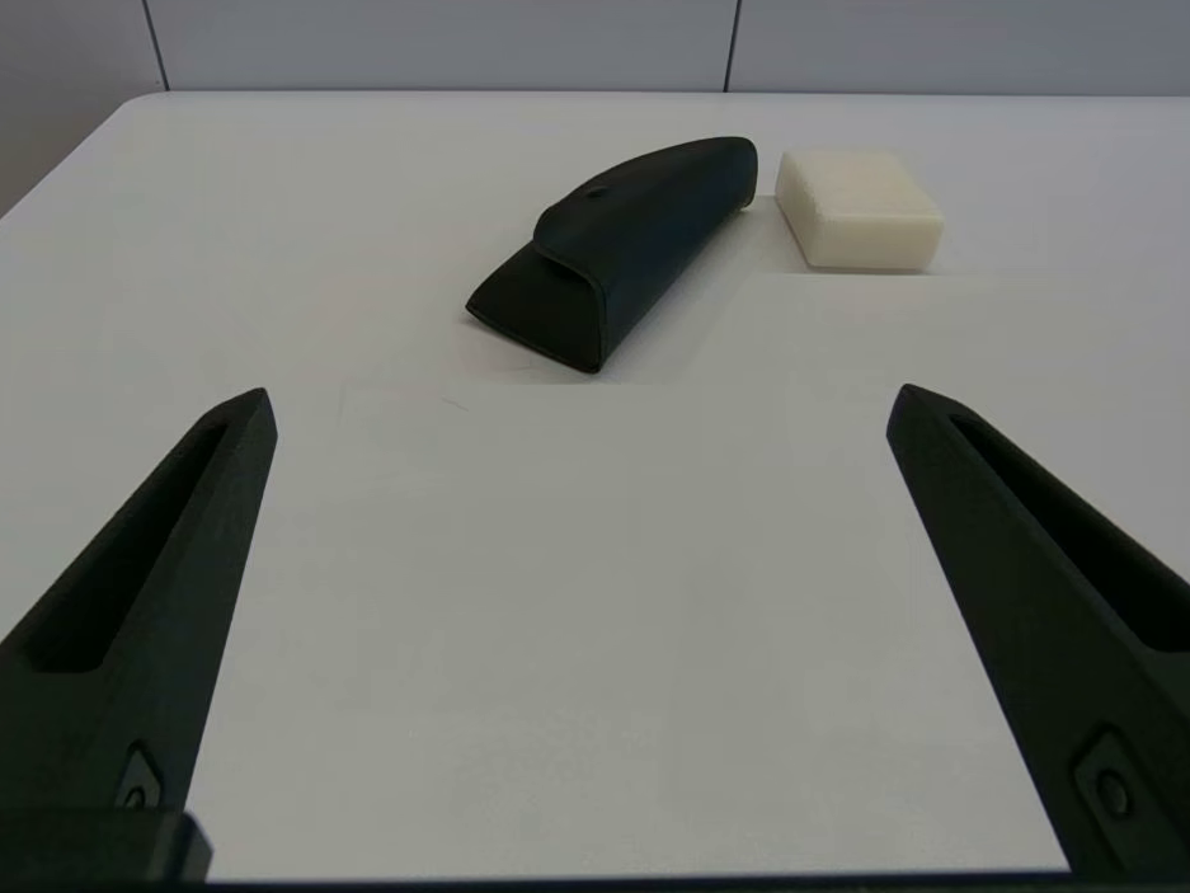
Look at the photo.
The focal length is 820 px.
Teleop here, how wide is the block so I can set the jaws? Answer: Looks like 7.8 cm.
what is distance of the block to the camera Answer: About 38.2 cm.
